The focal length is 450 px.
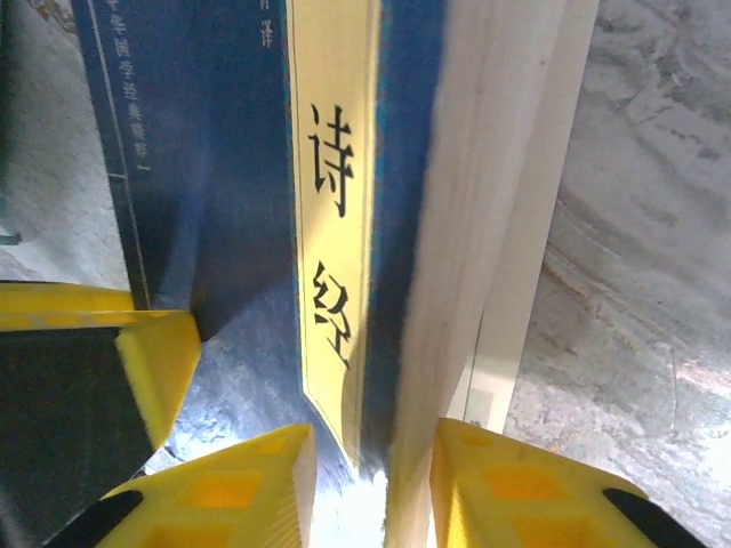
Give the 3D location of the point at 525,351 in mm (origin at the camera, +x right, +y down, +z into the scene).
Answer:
(37, 18, 105)

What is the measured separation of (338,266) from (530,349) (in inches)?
2.05

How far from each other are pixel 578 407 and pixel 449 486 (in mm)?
48

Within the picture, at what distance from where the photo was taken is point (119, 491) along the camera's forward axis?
0.214 ft

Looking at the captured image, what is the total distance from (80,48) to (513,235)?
0.425ft

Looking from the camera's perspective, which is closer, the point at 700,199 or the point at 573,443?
the point at 700,199

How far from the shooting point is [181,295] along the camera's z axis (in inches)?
5.78

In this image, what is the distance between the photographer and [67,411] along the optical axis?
101 millimetres

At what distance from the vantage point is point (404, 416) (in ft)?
0.272

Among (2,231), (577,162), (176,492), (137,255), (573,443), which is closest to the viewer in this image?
(176,492)

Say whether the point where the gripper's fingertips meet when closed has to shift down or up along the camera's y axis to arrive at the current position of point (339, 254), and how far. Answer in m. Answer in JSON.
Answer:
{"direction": "up", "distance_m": 0.039}

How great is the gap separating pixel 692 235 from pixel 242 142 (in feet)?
0.317

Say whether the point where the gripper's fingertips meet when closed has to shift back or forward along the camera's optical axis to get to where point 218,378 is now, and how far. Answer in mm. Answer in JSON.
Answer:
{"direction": "forward", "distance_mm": 60}

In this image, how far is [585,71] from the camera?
79 millimetres

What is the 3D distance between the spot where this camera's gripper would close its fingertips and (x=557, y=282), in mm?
52

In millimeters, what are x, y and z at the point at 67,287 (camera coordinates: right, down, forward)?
(-103, 4, 152)

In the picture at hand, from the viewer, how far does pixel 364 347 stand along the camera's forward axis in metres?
0.082

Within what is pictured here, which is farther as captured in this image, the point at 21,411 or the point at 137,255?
the point at 137,255

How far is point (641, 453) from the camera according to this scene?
100 millimetres

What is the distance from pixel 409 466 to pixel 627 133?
2.97 inches

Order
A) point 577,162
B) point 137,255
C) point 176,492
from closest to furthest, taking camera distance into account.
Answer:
1. point 176,492
2. point 577,162
3. point 137,255

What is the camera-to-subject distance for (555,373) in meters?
0.103

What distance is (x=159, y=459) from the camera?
0.654ft

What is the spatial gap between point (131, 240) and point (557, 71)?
0.134m

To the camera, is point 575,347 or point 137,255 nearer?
point 575,347

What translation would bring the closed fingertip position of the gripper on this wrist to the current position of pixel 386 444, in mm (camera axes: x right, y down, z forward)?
(3, -3, -8)

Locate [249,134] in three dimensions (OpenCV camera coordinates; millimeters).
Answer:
(-28, -33, 105)
